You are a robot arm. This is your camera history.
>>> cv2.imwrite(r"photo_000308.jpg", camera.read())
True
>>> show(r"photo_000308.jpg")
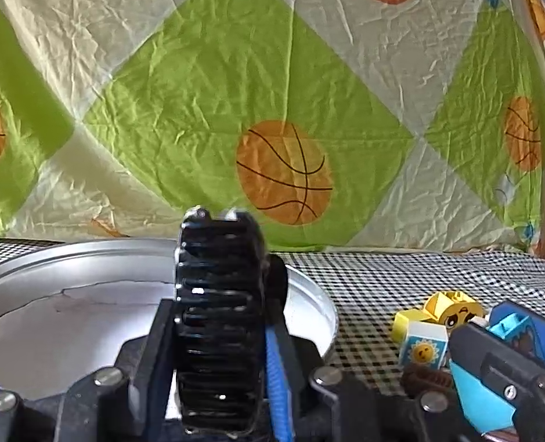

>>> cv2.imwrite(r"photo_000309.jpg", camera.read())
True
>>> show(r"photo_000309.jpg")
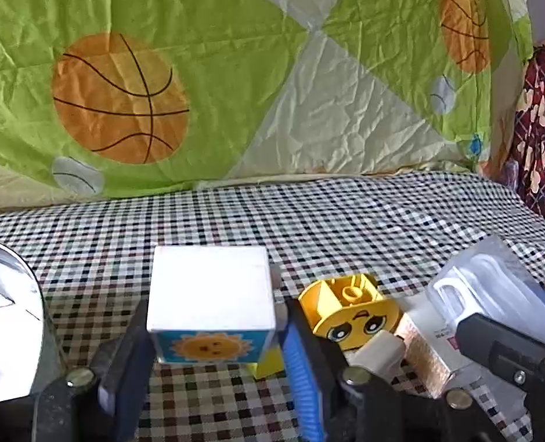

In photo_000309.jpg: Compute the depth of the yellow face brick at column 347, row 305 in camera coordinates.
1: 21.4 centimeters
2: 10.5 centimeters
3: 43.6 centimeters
1
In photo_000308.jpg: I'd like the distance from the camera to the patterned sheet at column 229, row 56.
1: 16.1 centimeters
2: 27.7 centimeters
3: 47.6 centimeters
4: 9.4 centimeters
3
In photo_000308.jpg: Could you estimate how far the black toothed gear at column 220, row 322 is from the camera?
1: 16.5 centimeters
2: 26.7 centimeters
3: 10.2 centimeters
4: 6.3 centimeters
3
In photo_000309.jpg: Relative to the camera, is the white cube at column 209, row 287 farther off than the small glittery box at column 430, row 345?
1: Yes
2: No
2
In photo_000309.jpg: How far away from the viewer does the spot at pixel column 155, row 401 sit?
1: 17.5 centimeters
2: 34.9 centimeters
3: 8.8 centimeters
1
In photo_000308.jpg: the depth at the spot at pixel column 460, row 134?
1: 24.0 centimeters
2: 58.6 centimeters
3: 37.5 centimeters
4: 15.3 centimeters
2
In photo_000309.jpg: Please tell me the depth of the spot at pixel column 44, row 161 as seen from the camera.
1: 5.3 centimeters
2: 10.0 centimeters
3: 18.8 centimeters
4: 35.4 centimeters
4
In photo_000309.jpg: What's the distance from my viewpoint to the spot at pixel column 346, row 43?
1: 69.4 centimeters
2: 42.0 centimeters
2
